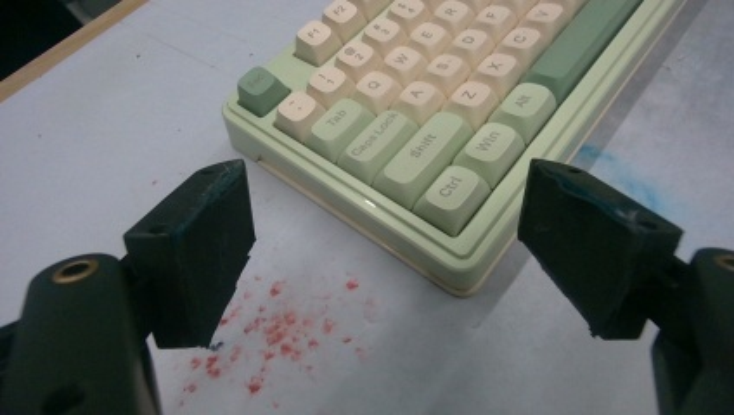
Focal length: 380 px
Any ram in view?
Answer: no
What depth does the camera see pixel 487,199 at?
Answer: ~13.0 cm
